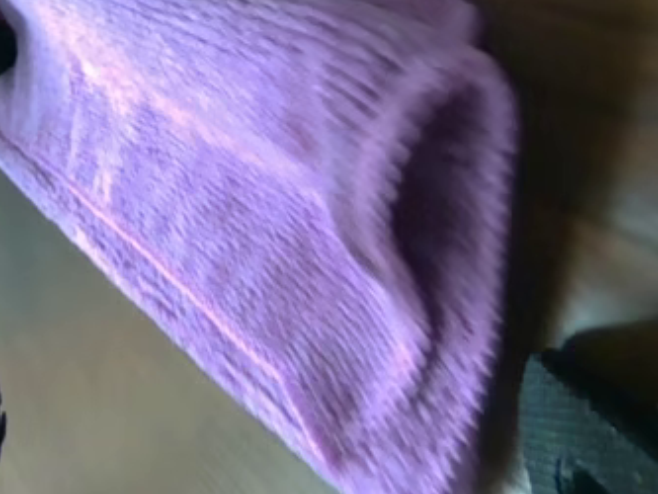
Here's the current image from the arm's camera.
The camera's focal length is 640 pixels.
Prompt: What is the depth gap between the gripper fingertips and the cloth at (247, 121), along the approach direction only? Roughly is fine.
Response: 5 centimetres

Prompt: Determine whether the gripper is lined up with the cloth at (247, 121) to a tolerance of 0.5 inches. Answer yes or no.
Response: No

